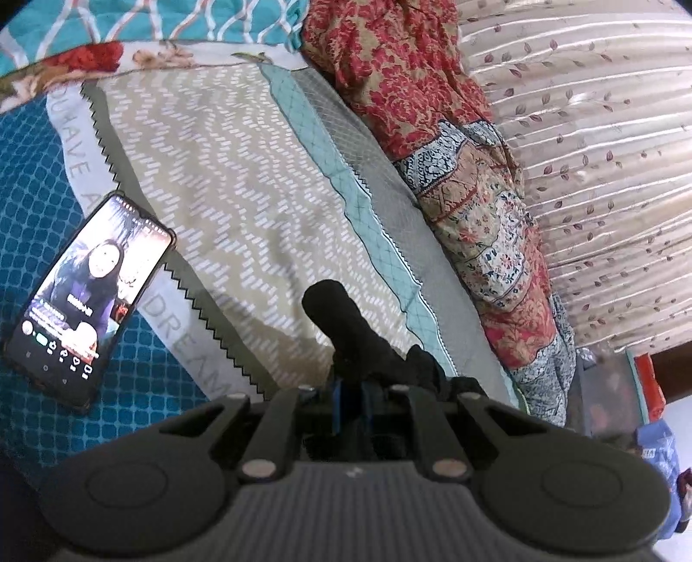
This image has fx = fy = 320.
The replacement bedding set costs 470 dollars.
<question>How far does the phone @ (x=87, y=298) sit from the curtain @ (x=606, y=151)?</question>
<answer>58.1 inches.</answer>
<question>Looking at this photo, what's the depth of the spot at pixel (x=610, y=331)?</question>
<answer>48.6 inches.</answer>
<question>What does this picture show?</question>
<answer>It shows a gripper's view of a patterned, bed-like surface with a phone and a crumpled black item on it, next to a light curtain.</answer>
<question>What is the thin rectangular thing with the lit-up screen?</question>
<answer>It is a smartphone with its screen turned on.</answer>
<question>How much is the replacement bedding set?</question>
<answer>470 dollars.</answer>
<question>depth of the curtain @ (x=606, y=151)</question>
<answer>34.4 inches.</answer>
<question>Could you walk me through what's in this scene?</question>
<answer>A bed-like surface covered in patterned fabric fills much of the view, with something black and crumpled lying near the middle and a lit device on the left. A folded red floral fabric lies along the far side, beside a pale curtain with a leafy print. The dark jaws of a gripper stretch across the bottom.</answer>
